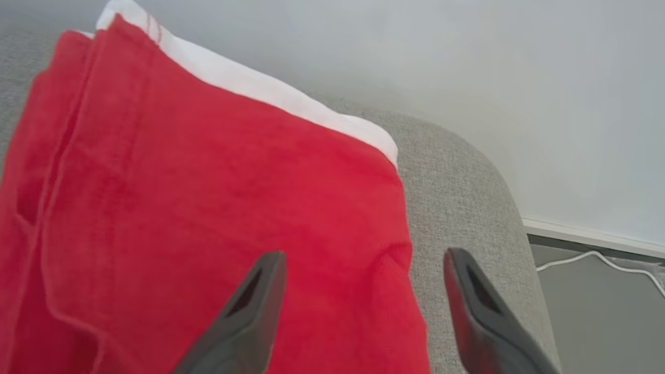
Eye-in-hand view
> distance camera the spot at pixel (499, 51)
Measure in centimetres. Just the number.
41.6
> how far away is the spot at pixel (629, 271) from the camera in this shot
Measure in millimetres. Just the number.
822
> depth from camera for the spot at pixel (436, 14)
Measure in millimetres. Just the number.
378
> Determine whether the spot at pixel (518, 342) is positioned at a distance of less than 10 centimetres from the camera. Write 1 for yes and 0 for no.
1
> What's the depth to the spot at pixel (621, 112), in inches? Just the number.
18.9
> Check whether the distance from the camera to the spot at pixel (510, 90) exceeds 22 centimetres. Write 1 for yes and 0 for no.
1
